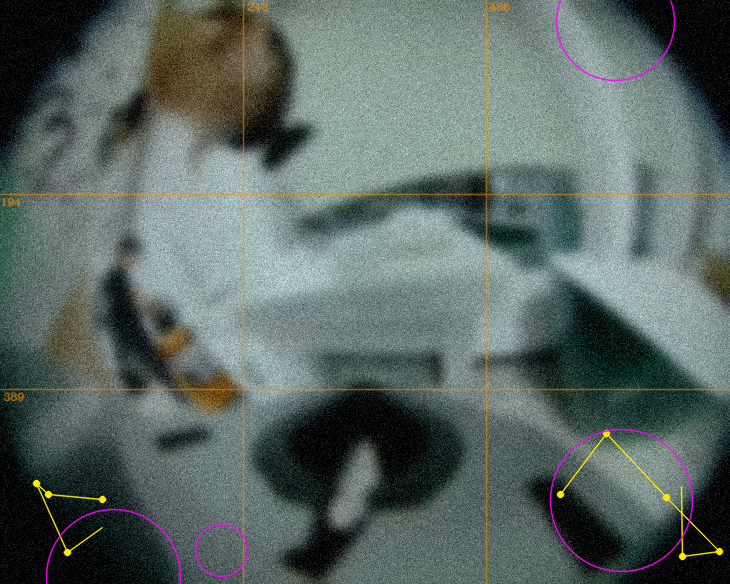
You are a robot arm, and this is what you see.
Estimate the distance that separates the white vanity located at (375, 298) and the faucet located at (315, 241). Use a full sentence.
As the crow flies, the white vanity located at (375, 298) to the faucet located at (315, 241) is 0.556m.
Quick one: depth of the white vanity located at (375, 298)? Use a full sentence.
The white vanity located at (375, 298) has a depth from the camera of 0.177m.
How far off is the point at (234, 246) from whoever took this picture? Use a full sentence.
The range from the camera to the point at (234, 246) is 0.862m.
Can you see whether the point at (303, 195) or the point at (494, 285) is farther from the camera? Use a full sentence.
Between the point at (494, 285) and the point at (303, 195), the one that lies farther from the camera is the point at (303, 195).
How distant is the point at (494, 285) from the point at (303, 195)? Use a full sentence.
The distance from the point at (303, 195) to the point at (494, 285) is 0.948m.
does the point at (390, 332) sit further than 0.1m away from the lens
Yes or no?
yes
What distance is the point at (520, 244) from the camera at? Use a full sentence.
From the viewpoint of this photo, the point at (520, 244) is 1.053m away.
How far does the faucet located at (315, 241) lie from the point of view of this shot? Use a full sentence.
Along the camera's viewing axis, the faucet located at (315, 241) is 0.644m out.
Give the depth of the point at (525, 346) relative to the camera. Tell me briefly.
From the lens, the point at (525, 346) is about 0.704m away.
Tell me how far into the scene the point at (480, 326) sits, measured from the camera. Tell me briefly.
The point at (480, 326) is at a depth of 0.729m.
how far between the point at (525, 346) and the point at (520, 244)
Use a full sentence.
Between the point at (525, 346) and the point at (520, 244), the distance is 0.830m.
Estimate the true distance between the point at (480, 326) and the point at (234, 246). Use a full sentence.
The real-world distance between the point at (480, 326) and the point at (234, 246) is approximately 1.409m.
